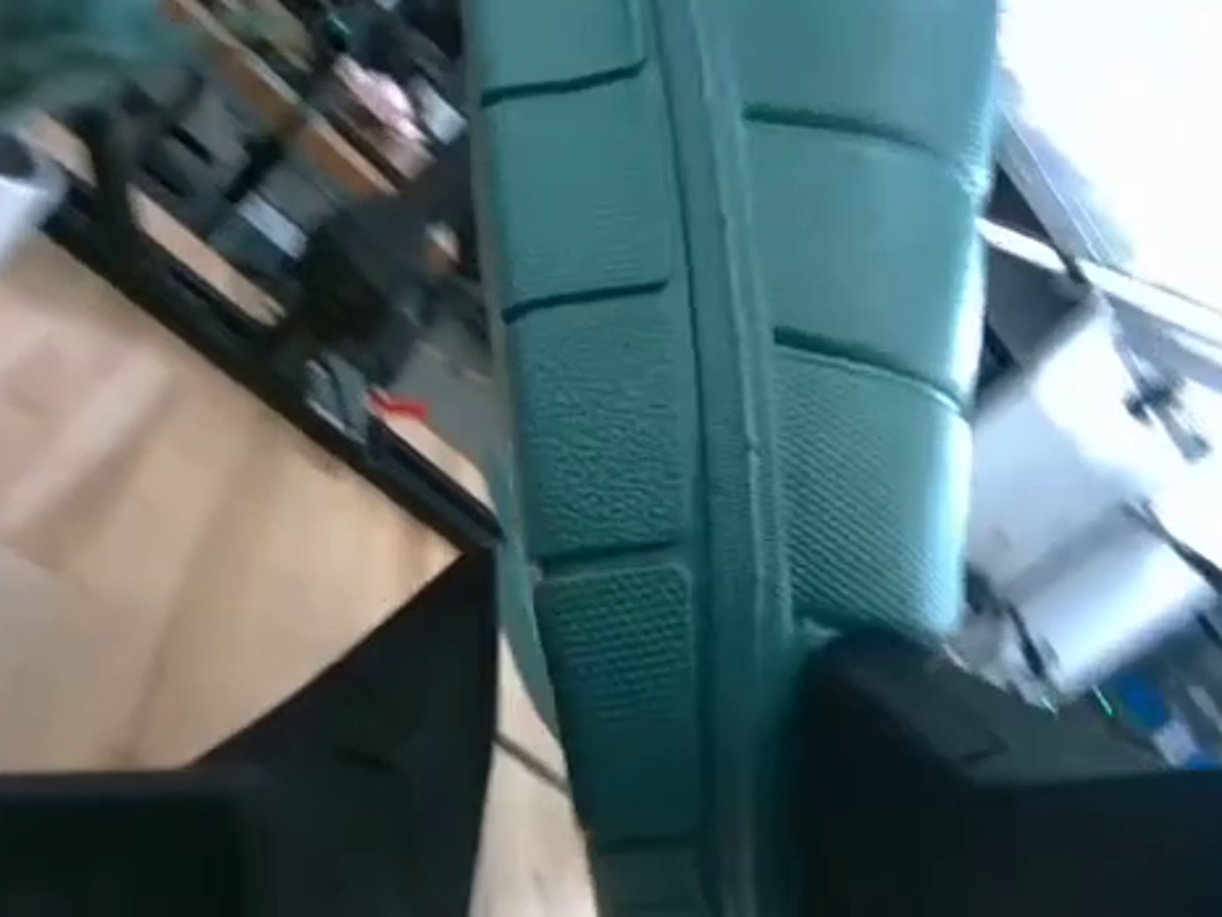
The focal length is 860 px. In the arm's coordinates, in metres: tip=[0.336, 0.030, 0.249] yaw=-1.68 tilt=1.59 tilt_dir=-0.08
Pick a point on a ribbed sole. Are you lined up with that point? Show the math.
Ribbed sole: at (726, 366)
Spot straight below the gripper: below the picture
Error right in the picture ≈ -0.019 m
Error up in the picture ≈ -0.018 m, ignoring height (the point only appears above the landing spot because of the viewpoint)
Picture right, in the arm's axes = (cos(yaw), sin(yaw)) = (cos(-1.68), sin(-1.68)) = (-0.109, -0.994)
Picture up, in the arm's axes = (-sin(yaw), cos(yaw)) = (0.994, -0.109)
Move = error right × picture right + error up × picture up = -0.019 × (-0.109, -0.994) + (-0.018) × (0.994, -0.109) = (-0.016, 0.021) m
New position = tip + move = (0.336, 0.030) + (-0.016, 0.021) = (0.320, 0.051) m
Distance to move = √((-0.016)² + 0.021²) = 0.026 m
Lined up (within 0.02 m)? 0.026 ≥ 0.02, so no
